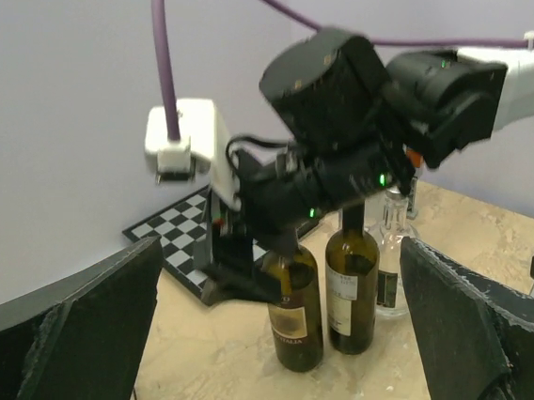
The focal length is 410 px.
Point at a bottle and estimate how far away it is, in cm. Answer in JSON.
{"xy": [353, 252], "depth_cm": 52.5}
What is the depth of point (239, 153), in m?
0.313
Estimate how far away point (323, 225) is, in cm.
89.1
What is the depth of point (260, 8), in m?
1.006
